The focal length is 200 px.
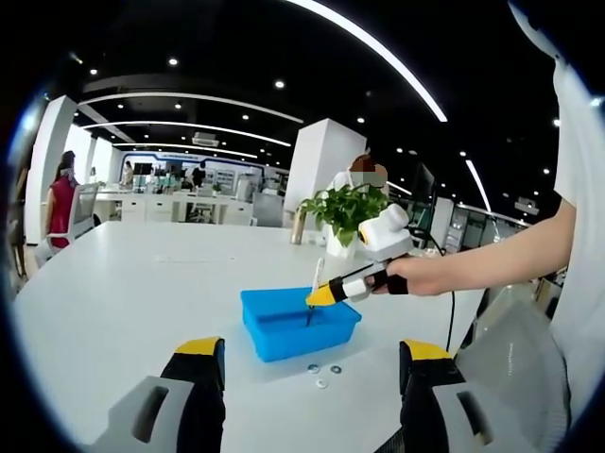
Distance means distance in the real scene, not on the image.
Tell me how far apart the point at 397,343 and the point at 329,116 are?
3592 millimetres

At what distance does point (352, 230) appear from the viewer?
0.757m

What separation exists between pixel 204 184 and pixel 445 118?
521.8 cm

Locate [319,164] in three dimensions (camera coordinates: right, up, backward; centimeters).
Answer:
(8.0, 129.0, -299.4)

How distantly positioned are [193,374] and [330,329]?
0.236 metres

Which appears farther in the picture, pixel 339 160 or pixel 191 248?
pixel 339 160

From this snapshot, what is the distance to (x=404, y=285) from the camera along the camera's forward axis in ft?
0.911

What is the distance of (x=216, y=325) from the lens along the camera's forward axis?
11.09 inches

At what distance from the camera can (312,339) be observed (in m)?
0.259

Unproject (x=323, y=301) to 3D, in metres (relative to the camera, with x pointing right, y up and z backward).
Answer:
(0.013, -0.084, -0.290)

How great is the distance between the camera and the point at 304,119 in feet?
10.582

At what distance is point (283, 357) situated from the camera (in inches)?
9.55

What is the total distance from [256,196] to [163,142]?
4.146 m

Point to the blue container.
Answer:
(285, 330)

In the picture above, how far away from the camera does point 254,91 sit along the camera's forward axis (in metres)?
2.360

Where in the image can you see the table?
(114, 284)

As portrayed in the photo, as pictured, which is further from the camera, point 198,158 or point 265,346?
point 198,158

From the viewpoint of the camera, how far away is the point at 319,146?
9.681 feet

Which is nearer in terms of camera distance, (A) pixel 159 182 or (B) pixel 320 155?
(B) pixel 320 155
